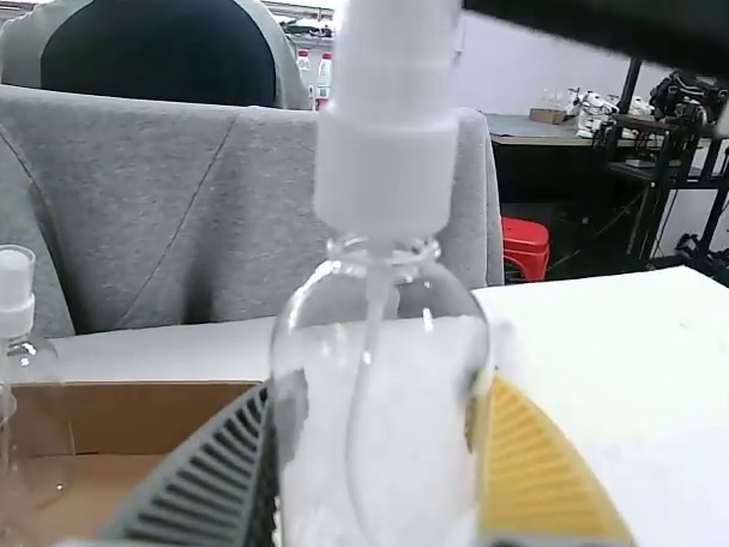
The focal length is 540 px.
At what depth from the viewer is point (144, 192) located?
0.444 m

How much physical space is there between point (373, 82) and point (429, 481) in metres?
0.071

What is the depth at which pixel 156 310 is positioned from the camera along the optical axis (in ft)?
1.593

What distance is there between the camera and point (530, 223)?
71.09 inches

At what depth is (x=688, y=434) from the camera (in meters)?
0.395

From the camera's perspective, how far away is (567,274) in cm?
226.7

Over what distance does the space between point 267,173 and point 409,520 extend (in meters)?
0.396

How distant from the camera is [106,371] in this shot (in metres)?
0.414

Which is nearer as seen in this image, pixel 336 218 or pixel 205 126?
pixel 336 218

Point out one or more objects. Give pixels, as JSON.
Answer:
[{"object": "clear bottle", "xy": [380, 378]}]

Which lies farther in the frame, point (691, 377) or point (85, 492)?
point (691, 377)

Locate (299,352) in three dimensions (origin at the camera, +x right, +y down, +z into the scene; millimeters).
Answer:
(-12, 14, 99)

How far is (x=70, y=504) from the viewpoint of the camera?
11.44 inches

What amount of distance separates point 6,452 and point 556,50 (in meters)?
2.595

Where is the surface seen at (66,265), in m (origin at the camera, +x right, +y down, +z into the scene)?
(-0.249, -0.007, 0.454)

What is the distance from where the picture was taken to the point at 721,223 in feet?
7.140

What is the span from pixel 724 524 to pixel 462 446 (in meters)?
0.314

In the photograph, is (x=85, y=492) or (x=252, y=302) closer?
(x=85, y=492)
